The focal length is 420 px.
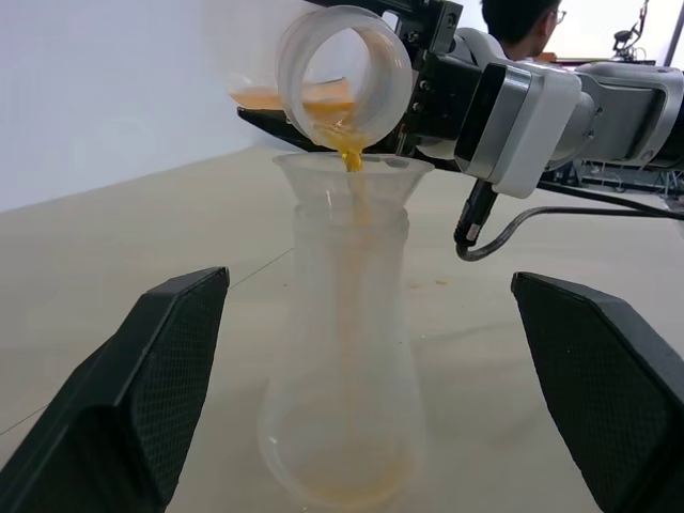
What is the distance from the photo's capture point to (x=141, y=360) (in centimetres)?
6.1

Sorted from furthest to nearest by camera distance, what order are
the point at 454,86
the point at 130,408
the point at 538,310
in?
the point at 454,86, the point at 538,310, the point at 130,408

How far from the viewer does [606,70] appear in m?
0.23

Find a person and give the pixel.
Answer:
(524, 16)

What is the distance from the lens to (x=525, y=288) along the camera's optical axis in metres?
0.10

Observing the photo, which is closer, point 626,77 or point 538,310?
point 538,310

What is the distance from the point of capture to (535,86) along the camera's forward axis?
0.517 feet

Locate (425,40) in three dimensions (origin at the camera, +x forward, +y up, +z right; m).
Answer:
(0.174, 0.091, 0.035)

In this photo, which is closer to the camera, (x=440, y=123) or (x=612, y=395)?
(x=612, y=395)

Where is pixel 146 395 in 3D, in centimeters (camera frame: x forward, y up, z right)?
(6.1, -2.0, -2.8)

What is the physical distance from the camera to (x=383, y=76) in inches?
6.48

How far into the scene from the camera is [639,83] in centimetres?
22.2

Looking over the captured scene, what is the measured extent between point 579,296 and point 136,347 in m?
0.08

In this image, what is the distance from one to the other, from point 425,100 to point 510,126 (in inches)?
1.43

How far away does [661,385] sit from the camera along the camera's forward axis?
58mm

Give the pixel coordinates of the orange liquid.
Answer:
(350, 159)

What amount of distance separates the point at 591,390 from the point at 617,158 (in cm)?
21.8

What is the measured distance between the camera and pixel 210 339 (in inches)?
3.47

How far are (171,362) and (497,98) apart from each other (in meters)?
0.15
